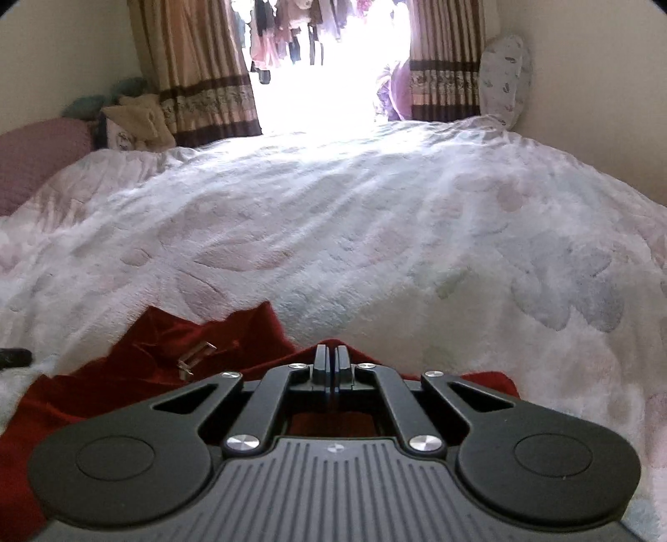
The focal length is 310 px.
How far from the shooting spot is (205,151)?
1.182 m

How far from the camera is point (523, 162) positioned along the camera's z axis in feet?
1.988

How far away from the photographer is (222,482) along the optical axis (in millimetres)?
44

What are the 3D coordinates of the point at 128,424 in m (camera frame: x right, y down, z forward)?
(-0.047, 0.033, 0.054)

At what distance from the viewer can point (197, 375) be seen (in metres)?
0.195

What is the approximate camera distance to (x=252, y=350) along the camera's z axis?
0.187 metres

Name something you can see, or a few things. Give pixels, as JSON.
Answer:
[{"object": "pillow", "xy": [42, 159]}]

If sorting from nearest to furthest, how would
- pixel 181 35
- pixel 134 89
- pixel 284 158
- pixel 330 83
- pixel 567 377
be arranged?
pixel 567 377
pixel 284 158
pixel 181 35
pixel 134 89
pixel 330 83

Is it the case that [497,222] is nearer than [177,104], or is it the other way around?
[497,222]

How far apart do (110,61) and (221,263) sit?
2166 mm

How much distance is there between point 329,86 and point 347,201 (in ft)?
7.763

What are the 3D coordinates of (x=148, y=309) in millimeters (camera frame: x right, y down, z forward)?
(-168, 27, 243)

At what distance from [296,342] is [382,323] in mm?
67

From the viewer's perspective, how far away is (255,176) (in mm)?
666

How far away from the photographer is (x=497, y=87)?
1.393 meters

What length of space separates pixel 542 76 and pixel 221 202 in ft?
5.736

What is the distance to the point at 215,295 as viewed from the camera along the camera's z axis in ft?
0.986

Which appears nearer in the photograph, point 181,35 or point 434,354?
point 434,354
